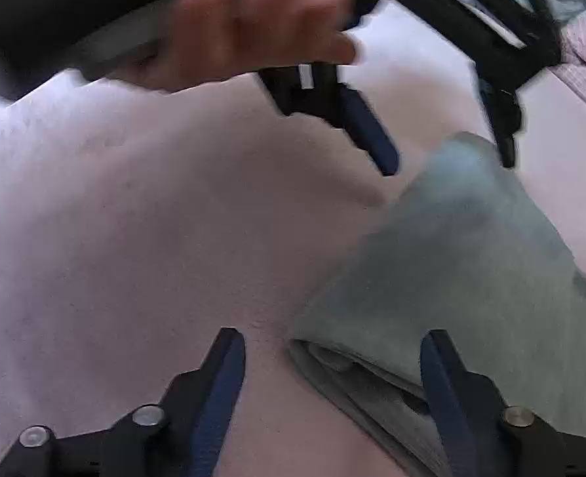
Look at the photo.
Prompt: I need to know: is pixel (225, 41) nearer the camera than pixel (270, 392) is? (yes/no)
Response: Yes

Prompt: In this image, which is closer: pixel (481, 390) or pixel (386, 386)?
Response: Pixel (481, 390)

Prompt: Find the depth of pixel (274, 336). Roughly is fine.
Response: Roughly 20 cm

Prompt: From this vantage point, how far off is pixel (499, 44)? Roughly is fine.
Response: Roughly 14 cm

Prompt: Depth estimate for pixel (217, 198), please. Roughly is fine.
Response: Roughly 24 cm

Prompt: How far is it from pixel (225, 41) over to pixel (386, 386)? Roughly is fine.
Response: Roughly 17 cm

